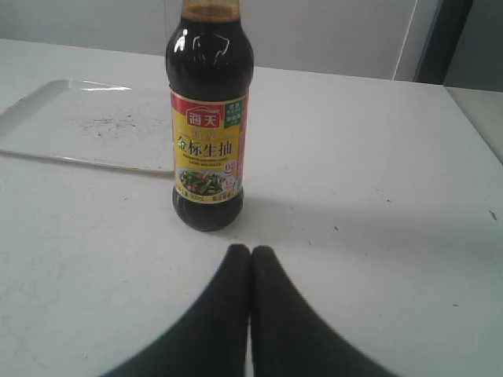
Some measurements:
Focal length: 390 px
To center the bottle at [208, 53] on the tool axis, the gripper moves 2.5 centimeters left and 5.6 centimeters up.
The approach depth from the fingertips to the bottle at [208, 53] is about 16.0 centimeters.
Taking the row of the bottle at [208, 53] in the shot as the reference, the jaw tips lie below it.
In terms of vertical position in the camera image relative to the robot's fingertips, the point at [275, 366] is further down.
